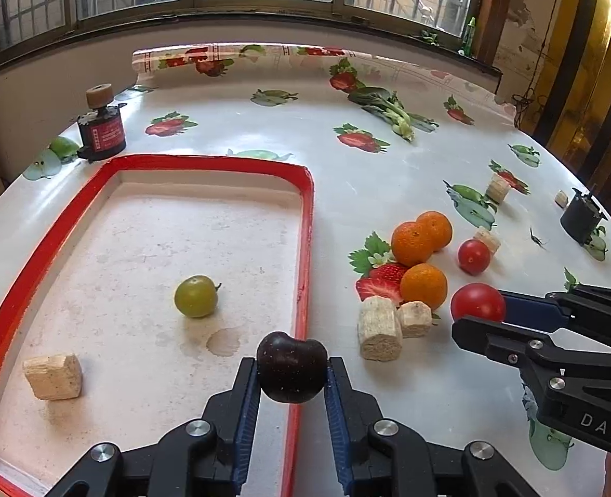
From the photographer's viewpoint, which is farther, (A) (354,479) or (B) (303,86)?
(B) (303,86)

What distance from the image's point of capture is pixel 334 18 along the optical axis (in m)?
1.109

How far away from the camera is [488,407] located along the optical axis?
0.174 metres

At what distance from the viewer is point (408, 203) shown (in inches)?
12.81

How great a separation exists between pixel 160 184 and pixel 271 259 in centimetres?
15.0

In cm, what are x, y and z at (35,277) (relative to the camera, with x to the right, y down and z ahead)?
(-20.1, 1.5, 17.6)

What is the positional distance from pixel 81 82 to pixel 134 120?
122.8 centimetres

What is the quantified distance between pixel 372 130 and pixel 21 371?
19.76 inches

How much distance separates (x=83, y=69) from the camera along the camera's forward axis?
1.069m

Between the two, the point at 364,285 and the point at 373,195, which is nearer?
the point at 364,285

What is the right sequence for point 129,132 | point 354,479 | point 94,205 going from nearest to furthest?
point 354,479 < point 94,205 < point 129,132

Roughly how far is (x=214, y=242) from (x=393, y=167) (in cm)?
24.4

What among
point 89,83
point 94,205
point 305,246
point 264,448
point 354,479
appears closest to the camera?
point 354,479

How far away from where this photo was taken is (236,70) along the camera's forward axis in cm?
55.2

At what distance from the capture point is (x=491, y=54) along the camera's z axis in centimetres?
106.7

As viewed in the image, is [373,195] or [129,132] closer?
[373,195]

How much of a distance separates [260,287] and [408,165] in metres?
0.273

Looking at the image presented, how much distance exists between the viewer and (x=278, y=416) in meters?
0.158

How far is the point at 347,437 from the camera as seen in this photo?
0.070 m

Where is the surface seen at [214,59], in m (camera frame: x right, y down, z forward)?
(-0.151, -0.336, 0.474)

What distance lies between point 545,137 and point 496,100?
858 mm

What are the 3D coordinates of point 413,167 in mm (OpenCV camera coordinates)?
(140, -107, 390)

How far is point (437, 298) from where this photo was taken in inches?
8.30
